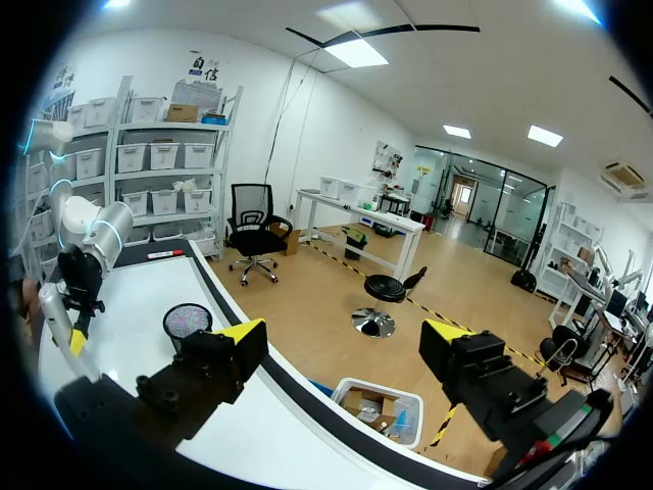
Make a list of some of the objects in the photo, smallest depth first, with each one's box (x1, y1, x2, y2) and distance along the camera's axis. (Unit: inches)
- brown cardboard box: [341, 388, 397, 431]; 28.1 in
- brown cardboard box: [167, 104, 199, 122]; 46.6 in
- white plastic storage box: [150, 190, 178, 215]; 57.7 in
- white plastic storage box: [184, 143, 213, 168]; 58.8 in
- white plastic storage box: [184, 189, 211, 213]; 65.6 in
- white plastic storage box: [153, 224, 182, 241]; 65.7 in
- black office chair: [352, 266, 428, 338]; 67.3 in
- white workbench: [294, 190, 424, 281]; 74.4 in
- black office chair: [228, 184, 293, 286]; 76.6 in

